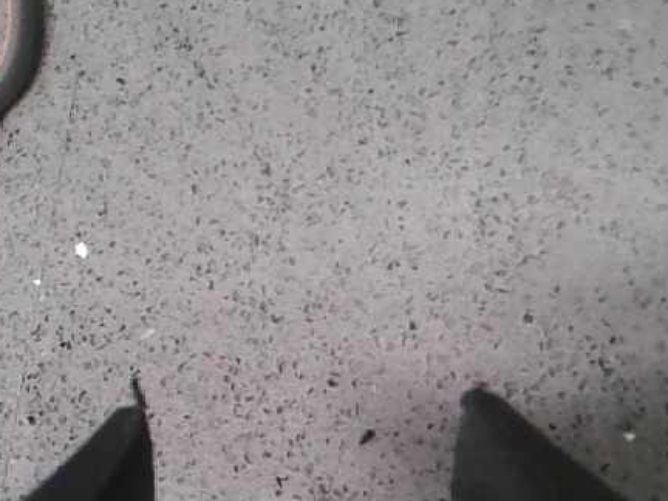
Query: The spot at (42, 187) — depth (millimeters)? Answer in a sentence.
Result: The camera sees the spot at (42, 187) at a depth of 263 millimeters.
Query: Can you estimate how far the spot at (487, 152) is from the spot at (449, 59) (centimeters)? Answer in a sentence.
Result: The straight-line distance between the spot at (449, 59) and the spot at (487, 152) is 3.5 centimeters.
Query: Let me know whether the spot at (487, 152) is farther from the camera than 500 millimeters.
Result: no
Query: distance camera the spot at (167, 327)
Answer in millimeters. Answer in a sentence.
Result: In this image, the depth of the spot at (167, 327) is roughly 232 millimeters.
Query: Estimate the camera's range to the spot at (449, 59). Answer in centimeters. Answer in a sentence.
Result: The spot at (449, 59) sits 23.7 centimeters from the camera.
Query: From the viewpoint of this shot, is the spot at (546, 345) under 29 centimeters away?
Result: yes
